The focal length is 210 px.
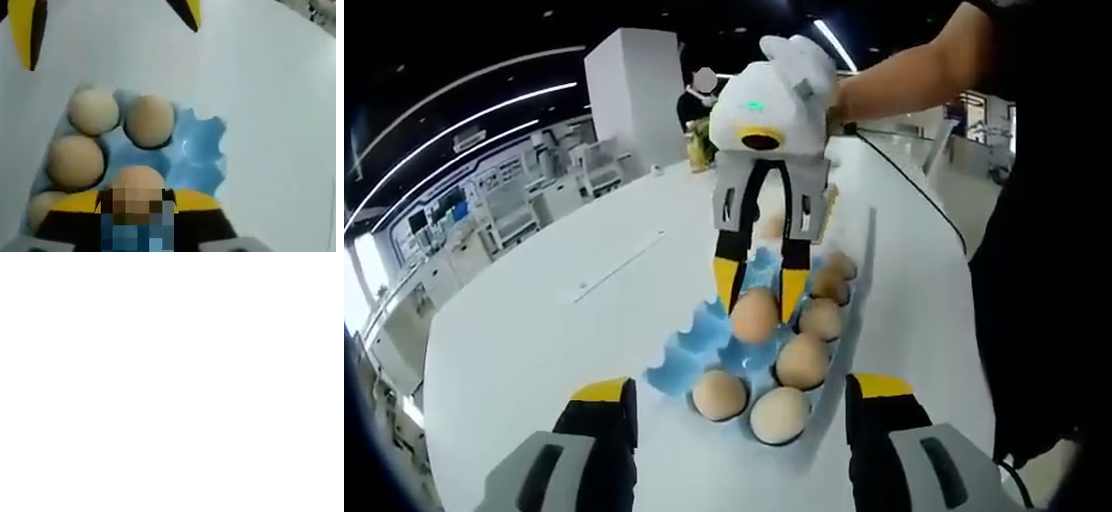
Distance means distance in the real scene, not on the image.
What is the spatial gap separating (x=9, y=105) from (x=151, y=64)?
17.5 centimetres

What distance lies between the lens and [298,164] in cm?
23.6

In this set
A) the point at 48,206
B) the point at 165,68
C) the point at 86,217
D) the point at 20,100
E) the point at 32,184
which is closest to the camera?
the point at 86,217

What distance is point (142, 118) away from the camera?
0.542 ft

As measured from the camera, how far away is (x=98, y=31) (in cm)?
24.6

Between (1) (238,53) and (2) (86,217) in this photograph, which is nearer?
(2) (86,217)

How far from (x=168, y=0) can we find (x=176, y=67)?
127 millimetres

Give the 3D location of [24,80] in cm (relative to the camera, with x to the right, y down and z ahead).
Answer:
(-16.4, -4.8, 19.3)

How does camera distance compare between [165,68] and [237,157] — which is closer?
[237,157]

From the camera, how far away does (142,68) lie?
237 millimetres

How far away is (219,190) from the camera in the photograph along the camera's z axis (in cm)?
20.0

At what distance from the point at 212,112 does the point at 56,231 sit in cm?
20.2

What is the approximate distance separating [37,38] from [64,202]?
0.099 m

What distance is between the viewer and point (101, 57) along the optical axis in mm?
230

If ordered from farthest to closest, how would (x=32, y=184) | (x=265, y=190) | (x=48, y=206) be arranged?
(x=265, y=190) > (x=32, y=184) > (x=48, y=206)

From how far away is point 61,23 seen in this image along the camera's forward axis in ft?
0.784

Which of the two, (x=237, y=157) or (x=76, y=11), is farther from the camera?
(x=76, y=11)

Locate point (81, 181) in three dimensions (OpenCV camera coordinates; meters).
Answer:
(-0.057, 0.040, 0.130)

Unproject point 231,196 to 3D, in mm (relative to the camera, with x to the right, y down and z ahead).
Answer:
(67, 74, 201)

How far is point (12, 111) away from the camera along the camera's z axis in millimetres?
177

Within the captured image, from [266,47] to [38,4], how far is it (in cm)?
34.5

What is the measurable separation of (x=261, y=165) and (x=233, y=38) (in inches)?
7.88

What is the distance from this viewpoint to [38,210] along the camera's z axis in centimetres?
11.2
